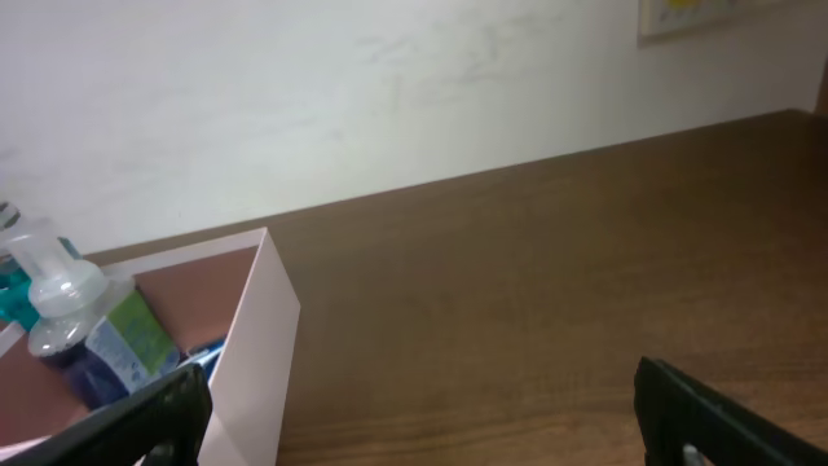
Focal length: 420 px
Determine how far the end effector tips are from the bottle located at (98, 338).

Roughly 294 millimetres.

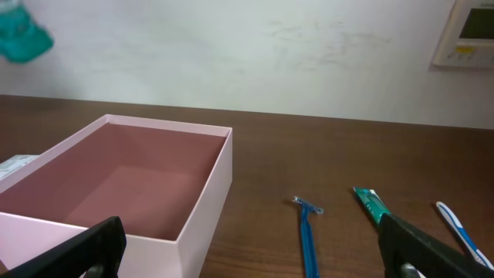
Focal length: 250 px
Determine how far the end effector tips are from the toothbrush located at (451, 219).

Roughly 357 millimetres.

